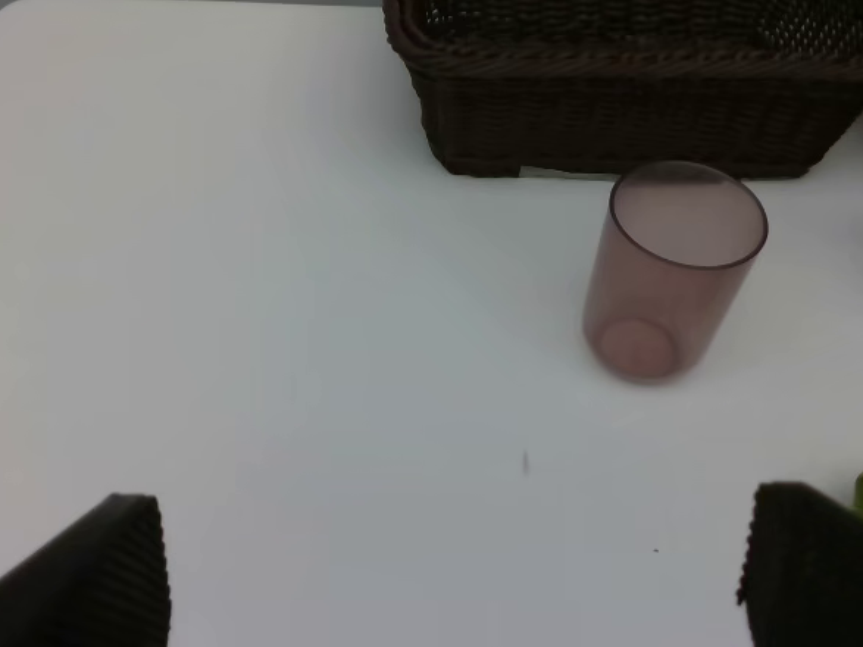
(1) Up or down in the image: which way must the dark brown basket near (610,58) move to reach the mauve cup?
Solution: down
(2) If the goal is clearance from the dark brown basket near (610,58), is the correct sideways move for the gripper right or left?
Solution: left
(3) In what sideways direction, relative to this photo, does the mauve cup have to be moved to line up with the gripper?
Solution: left
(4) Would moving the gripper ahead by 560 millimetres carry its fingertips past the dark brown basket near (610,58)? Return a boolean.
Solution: True
